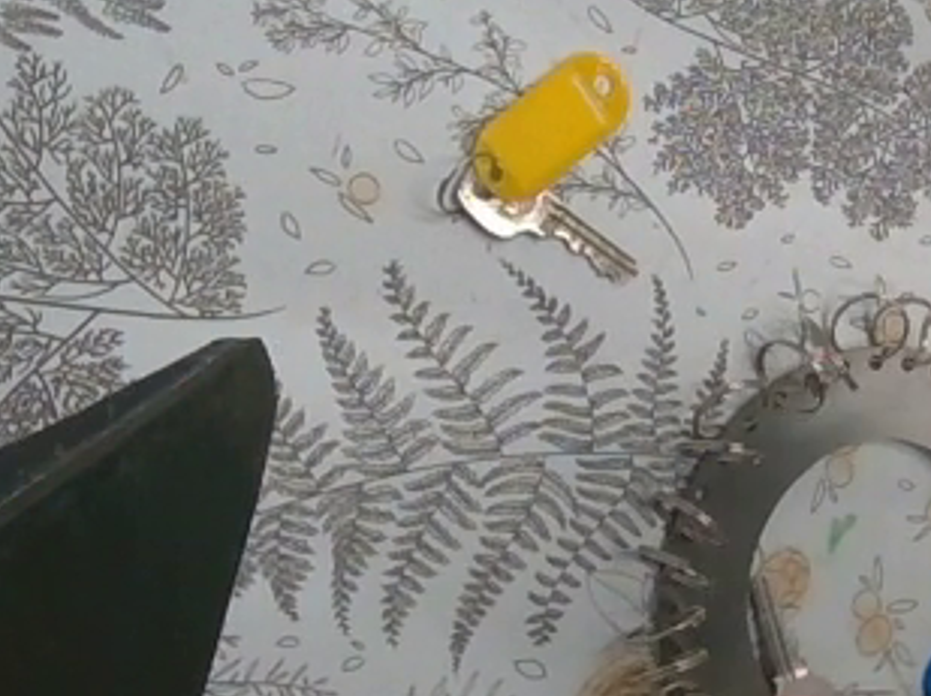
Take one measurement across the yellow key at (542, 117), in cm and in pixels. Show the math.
Real size ~ 2.2 cm
Edge pixels: (522, 94), (578, 160)
Size in the image = sqrt((578 - 522)**2 + (160 - 94)**2) = 87 px
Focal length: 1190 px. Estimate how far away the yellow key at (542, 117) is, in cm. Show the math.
Distance from the camera = focal length * real size / size in the image = 1190 * 2.2 / 87 = 30.1 cm
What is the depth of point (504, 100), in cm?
29.8
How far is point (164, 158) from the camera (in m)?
0.26
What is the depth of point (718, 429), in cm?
32.6
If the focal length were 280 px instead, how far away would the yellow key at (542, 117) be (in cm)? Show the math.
Distance from the camera = focal length * real size / size in the image = 280 * 2.2 / 87 = 7.1 cm
